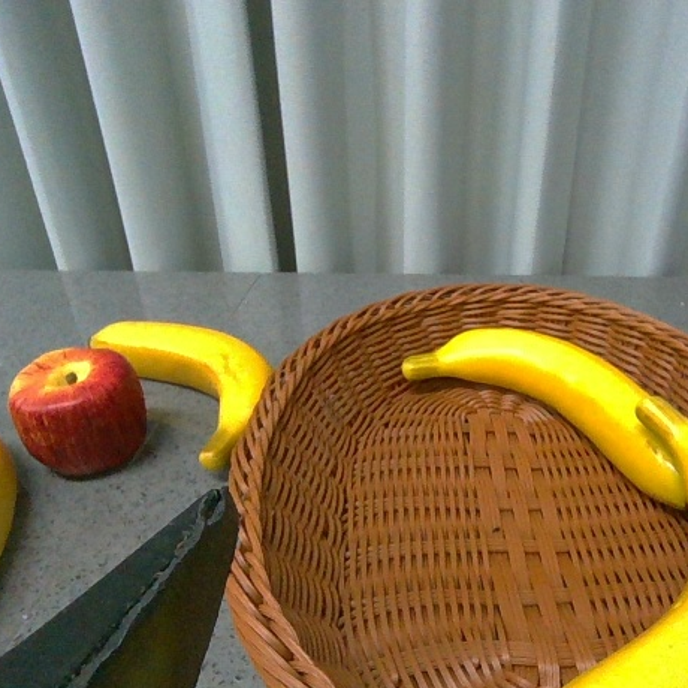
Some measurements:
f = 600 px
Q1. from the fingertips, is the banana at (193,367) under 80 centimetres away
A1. Yes

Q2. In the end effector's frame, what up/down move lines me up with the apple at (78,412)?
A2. The up/down move of the end effector in its own frame that lines it up with the apple at (78,412) is 11.1 centimetres down.

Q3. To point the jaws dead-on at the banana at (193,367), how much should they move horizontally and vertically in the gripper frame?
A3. Move the gripper 15.4 centimetres to the left and 13.1 centimetres down.

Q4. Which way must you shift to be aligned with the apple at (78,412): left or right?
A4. My answer: left.

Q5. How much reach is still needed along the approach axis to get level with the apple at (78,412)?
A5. I'd say 18.7 centimetres.

